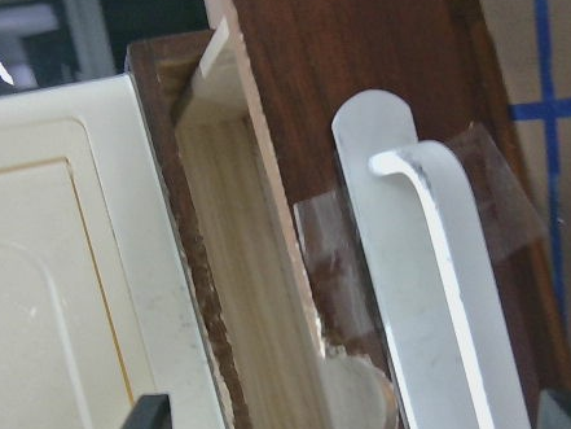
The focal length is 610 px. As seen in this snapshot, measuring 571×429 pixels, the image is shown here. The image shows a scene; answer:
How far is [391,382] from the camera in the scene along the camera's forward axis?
7.86 inches

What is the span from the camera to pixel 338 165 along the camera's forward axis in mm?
199

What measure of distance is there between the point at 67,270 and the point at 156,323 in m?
0.048

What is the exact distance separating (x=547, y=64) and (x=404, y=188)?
0.177 metres

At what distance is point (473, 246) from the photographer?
173 mm

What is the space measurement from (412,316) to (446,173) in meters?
0.051

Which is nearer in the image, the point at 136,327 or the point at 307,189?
the point at 307,189

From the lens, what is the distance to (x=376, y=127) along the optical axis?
7.83 inches

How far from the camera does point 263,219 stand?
1.033 feet

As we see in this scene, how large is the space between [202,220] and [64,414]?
112mm

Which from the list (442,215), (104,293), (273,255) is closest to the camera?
(442,215)

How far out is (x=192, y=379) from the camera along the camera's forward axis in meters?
0.298

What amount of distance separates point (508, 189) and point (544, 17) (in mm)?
146

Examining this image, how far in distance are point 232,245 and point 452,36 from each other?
0.486 feet

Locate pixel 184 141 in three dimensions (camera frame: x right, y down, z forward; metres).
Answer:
(-0.050, -0.036, 0.308)

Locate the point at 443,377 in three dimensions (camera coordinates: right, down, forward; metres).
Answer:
(0.053, 0.054, 0.198)

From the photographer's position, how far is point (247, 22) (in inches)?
7.62

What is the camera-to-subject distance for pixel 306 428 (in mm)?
307

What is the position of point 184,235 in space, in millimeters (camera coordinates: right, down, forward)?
(-50, 10, 301)

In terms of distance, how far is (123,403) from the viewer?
0.950 ft

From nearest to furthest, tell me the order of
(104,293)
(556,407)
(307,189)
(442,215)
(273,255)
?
(556,407)
(442,215)
(307,189)
(104,293)
(273,255)

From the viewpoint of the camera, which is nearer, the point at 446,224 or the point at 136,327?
the point at 446,224
